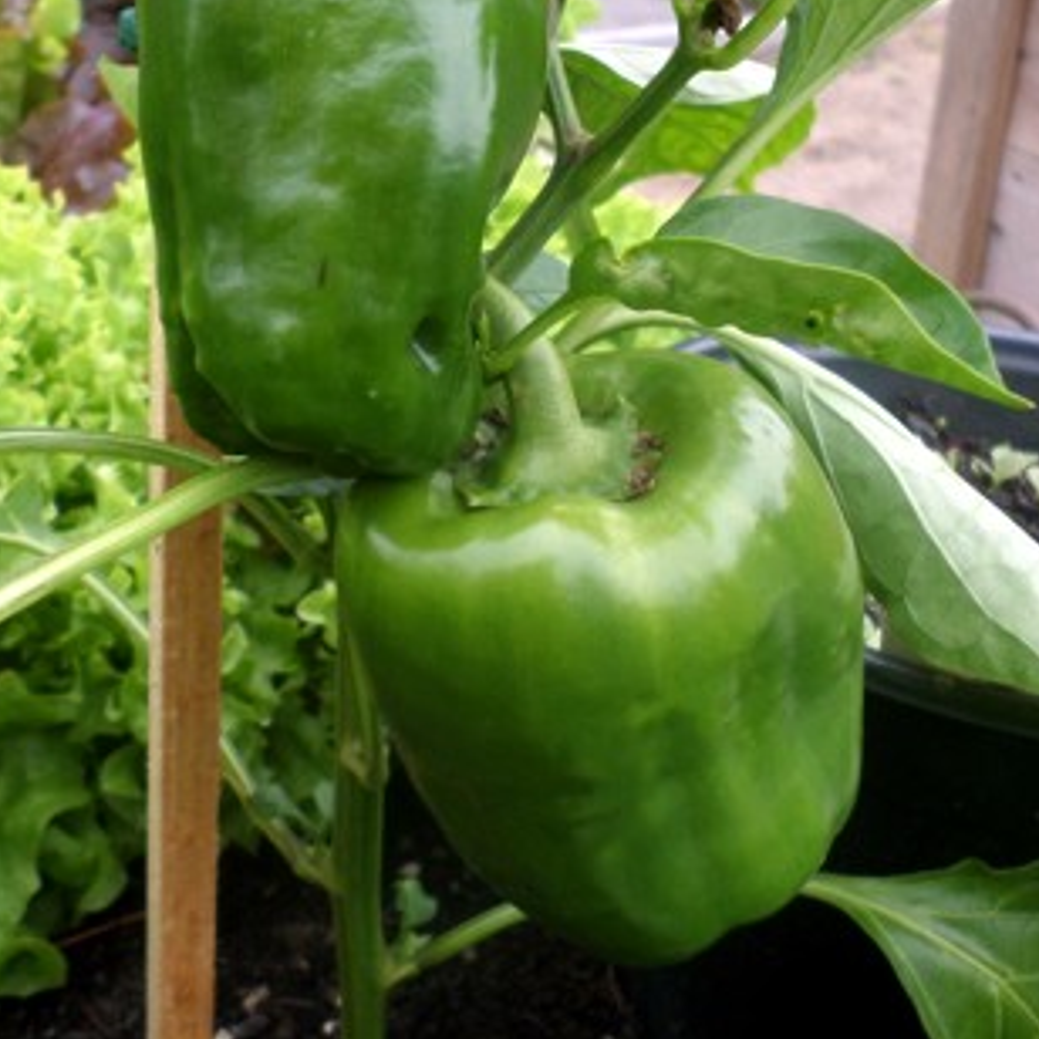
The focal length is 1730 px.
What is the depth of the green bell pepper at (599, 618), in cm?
28.7
